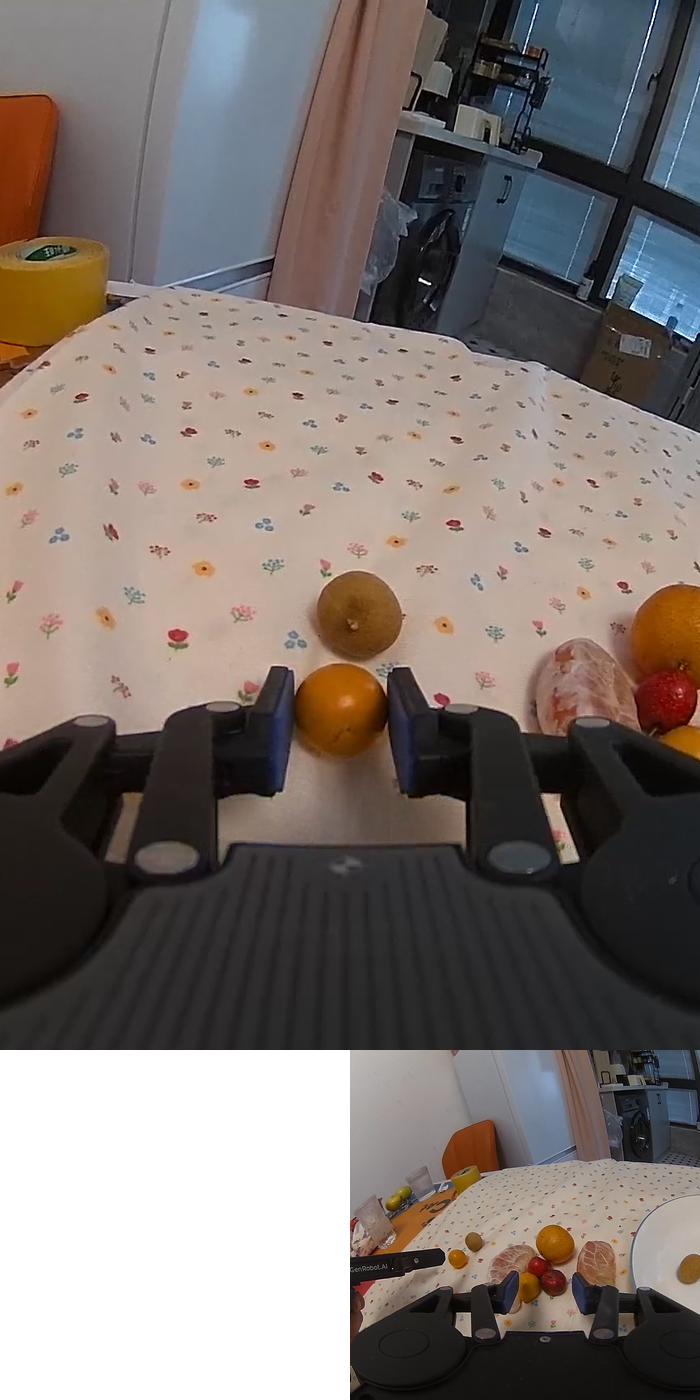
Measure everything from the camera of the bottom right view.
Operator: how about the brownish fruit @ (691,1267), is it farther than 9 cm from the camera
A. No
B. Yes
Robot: B. Yes
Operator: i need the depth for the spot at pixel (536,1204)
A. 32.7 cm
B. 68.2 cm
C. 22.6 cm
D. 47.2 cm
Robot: A. 32.7 cm
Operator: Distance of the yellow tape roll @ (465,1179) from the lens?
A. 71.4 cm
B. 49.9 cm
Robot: B. 49.9 cm
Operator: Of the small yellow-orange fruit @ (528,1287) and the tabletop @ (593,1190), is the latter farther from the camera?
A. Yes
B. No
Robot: A. Yes
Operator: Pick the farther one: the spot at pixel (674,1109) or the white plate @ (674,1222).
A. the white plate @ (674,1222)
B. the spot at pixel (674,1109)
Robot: B. the spot at pixel (674,1109)
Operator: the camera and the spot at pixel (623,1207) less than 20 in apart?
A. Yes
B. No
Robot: A. Yes
